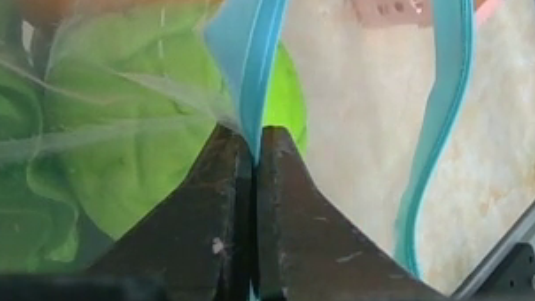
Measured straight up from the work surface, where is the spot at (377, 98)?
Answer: 0.000 m
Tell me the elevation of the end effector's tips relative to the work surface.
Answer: 0.235 m
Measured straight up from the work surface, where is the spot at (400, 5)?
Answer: 0.037 m
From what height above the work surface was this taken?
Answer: 0.343 m
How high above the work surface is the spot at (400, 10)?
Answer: 0.035 m
